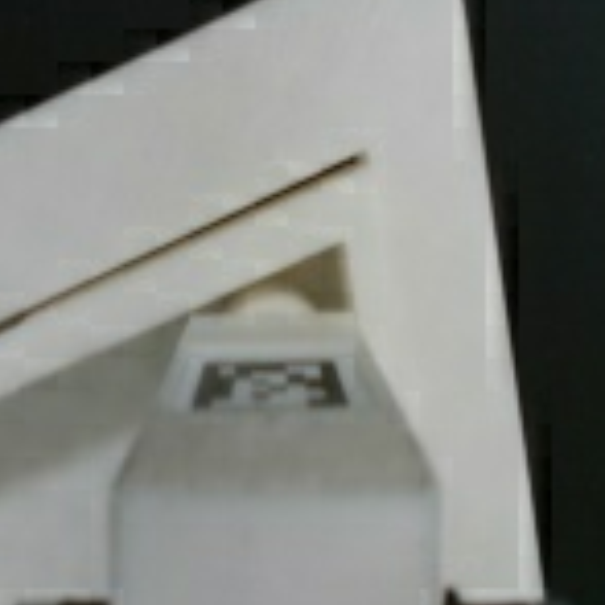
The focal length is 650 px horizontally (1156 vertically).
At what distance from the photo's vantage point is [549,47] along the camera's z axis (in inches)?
5.76

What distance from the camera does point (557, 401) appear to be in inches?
5.98

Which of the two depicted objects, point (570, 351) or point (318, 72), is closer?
point (318, 72)

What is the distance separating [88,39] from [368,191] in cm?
7.0

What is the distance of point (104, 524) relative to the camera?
15.1cm

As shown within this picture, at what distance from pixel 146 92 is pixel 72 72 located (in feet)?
0.12

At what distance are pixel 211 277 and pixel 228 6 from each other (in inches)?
1.65

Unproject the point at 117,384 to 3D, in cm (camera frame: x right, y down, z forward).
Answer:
(-4.3, 1.1, 14.8)

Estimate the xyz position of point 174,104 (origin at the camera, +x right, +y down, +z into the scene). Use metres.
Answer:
(-0.024, -0.021, 0.119)

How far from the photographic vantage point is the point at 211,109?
4.69 inches

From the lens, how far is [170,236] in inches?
4.74

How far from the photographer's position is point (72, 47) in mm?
146

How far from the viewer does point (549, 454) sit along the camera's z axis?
0.501ft

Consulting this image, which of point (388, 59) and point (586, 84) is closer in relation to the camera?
point (388, 59)

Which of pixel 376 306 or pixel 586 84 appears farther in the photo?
pixel 586 84

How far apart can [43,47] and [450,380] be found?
9.9 centimetres

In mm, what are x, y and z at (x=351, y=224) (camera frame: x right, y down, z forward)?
(9, -8, 121)

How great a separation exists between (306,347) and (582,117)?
3.31 inches

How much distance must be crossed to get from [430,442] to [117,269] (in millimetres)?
62

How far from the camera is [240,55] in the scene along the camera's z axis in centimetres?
11.9

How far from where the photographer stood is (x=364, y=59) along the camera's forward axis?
119mm
